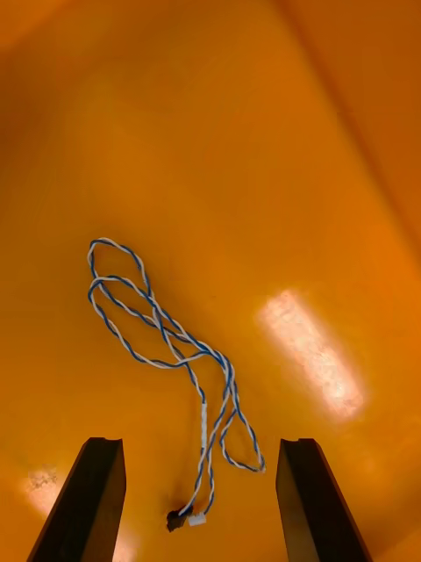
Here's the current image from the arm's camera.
### what depth is the spot at <361, 20> at
1: 11.1 cm
2: 19.6 cm
1: 11.1 cm

### Say the depth of the spot at <384, 141>.
1: 13.4 cm
2: 7.3 cm
3: 24.5 cm
1: 13.4 cm

### What is the distance between the spot at <403, 181> and the spot at <217, 457>, measured point to point?
1: 47.3 cm
2: 15.0 cm
3: 8.4 cm
4: 26.6 cm
2: 15.0 cm

### Tell me the distance between the spot at <307, 237> and the spot at <301, 423>.
1: 5.2 cm
2: 15.8 cm
3: 27.5 cm
4: 9.1 cm
4: 9.1 cm

### Please tell me the depth of the spot at <403, 181> as seen from the camera.
1: 13.9 cm
2: 1.8 cm
3: 3.6 cm
4: 7.1 cm
1: 13.9 cm

### distance camera the spot at <301, 423>
1: 16.9 cm
2: 36.0 cm
3: 7.9 cm
4: 3.7 cm
1: 16.9 cm

